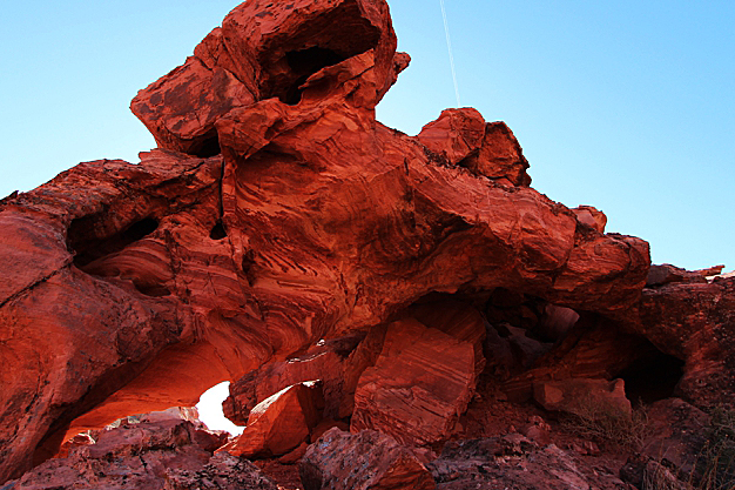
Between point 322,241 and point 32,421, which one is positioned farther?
point 322,241

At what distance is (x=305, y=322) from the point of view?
7090 millimetres

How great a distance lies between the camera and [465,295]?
32.5 feet

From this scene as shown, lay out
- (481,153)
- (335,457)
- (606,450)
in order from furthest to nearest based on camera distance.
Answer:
(481,153) → (606,450) → (335,457)

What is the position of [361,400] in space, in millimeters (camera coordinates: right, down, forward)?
(-115, 2705, 8449)

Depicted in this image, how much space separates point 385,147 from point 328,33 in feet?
6.45

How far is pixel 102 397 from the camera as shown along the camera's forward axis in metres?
5.36

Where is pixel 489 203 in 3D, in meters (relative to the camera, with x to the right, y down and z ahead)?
(1.91, -0.65, 7.64)

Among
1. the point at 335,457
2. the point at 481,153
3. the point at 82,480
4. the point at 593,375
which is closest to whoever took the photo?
the point at 82,480

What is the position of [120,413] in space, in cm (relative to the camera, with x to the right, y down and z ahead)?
(-351, 238, 681)

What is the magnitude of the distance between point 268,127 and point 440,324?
5.30 meters

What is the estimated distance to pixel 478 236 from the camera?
768cm

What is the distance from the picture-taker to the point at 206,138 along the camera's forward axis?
8.23 meters

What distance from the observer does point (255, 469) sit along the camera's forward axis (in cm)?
415

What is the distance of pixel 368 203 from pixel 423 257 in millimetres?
1487

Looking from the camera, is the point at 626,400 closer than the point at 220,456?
No

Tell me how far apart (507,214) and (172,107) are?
6004 millimetres

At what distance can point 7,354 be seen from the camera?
4793 mm

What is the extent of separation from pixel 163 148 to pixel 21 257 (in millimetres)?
3923

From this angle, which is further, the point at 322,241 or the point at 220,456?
the point at 322,241

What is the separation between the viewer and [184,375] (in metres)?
6.71

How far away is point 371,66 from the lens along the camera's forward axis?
7.12m

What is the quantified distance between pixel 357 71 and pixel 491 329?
7.71 metres
